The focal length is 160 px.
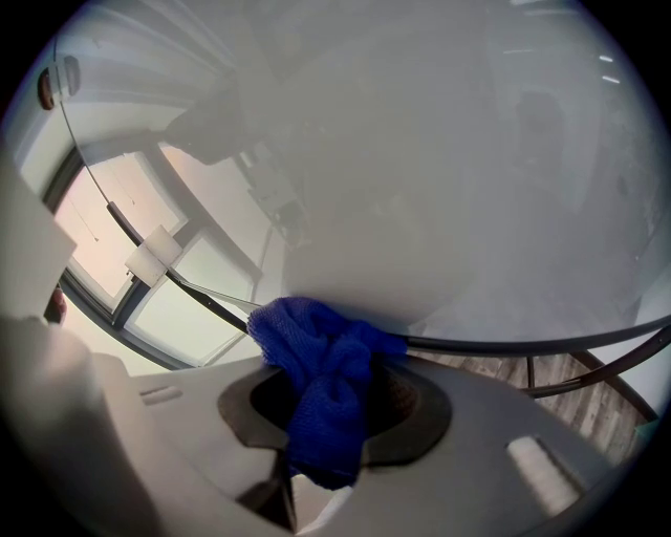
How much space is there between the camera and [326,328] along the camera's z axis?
9.4cm

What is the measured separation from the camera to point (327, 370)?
0.073 m

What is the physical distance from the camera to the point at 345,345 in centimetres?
7.8

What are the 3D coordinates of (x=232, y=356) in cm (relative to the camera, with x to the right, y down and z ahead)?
(-81.7, 70.1, 101.1)

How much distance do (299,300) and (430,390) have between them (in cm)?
8.1

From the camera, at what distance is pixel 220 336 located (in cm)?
102.5

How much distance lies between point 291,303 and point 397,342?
0.071 metres

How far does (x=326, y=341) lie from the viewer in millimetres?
82

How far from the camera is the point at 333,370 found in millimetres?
74

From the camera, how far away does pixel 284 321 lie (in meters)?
0.079

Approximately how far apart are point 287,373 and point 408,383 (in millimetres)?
58

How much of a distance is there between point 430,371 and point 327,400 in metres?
0.050

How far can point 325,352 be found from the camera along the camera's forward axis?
0.256ft

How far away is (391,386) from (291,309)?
0.221 ft

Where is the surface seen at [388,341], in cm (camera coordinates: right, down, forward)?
(3.3, 4.7, 9.2)

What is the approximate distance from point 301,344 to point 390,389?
51 mm

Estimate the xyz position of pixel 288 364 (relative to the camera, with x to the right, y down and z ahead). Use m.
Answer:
(-0.024, 0.049, 0.070)

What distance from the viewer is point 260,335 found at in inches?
2.94
